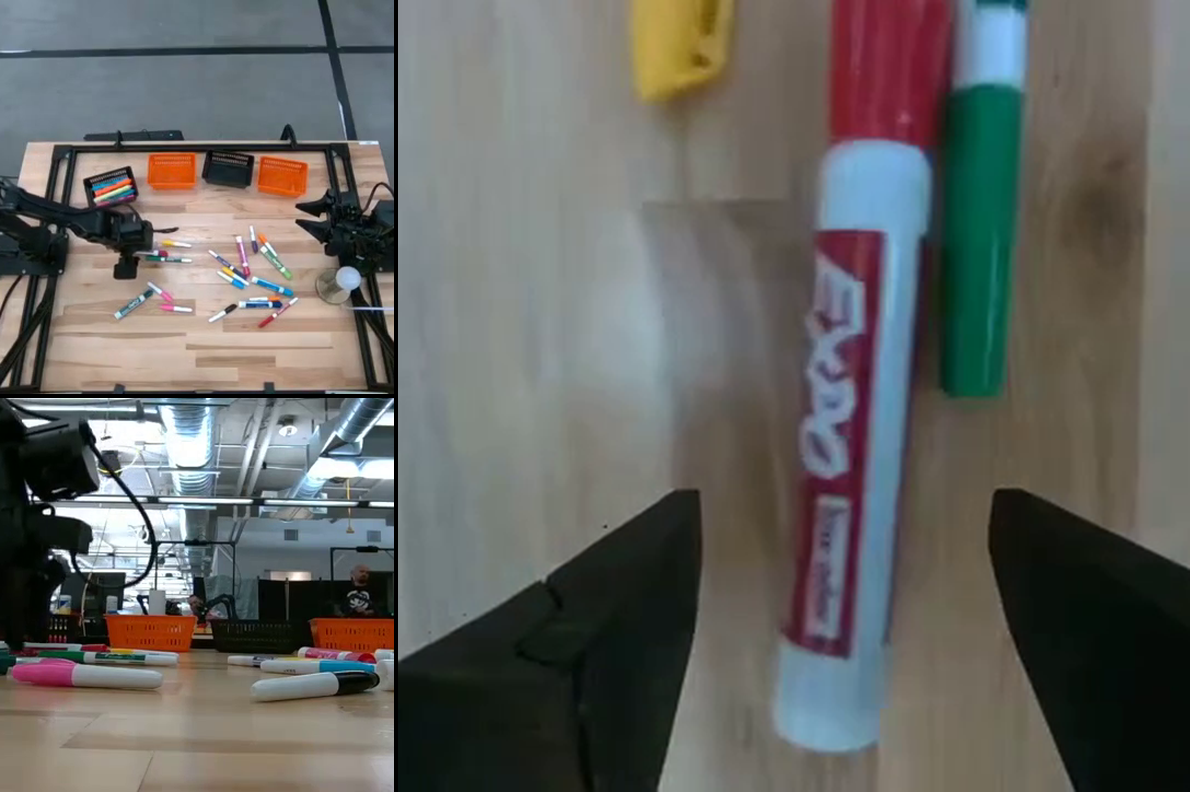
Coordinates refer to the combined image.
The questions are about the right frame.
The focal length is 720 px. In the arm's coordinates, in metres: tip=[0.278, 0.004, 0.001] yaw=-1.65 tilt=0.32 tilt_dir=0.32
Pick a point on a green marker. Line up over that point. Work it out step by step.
Green marker: pixel (980, 209)
Going straight down, the gripper lands at: (853, 526)
Error right in the image ≈ 0.019 m
Error up in the image ≈ 0.049 m
Image right, in the arm's axes = (cos(yaw), sin(yaw)) = (cos(-1.65), sin(-1.65)) = (-0.079, -0.997)
Image up, in the arm's axes = (-sin(yaw), cos(yaw)) = (0.997, -0.079)
Move = error right * image right + error up * image up = 0.019 * (-0.079, -0.997) + 0.049 * (0.997, -0.079) = (0.047, -0.023) m
New position = tip + move = (0.278, 0.004) + (0.047, -0.023) = (0.325, -0.019) m
Distance to move = sqrt(0.047^2 + (-0.023)^2) = 0.052 m
Lined up before the move (within 0.02 m)? 0.052 >= 0.02, so no
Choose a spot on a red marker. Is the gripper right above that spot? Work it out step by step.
Red marker: pixel (854, 418)
Going straight down, the gripper lands at: (853, 526)
Error right in the image ≈ 0.001 m
Error up in the image ≈ 0.017 m
Image right, in the arm's axes = (cos(yaw), sin(yaw)) = (cos(-1.65), sin(-1.65)) = (-0.079, -0.997)
Image up, in the arm's axes = (-sin(yaw), cos(yaw)) = (0.997, -0.079)
Move = error right * image right + error up * image up = 0.001 * (-0.079, -0.997) + 0.017 * (0.997, -0.079) = (0.017, -0.002) m
New position = tip + move = (0.278, 0.004) + (0.017, -0.002) = (0.295, 0.002) m
Distance to move = sqrt(0.017^2 + (-0.002)^2) = 0.017 m
Lined up (within 0.02 m)? 0.017 < 0.02, so yes
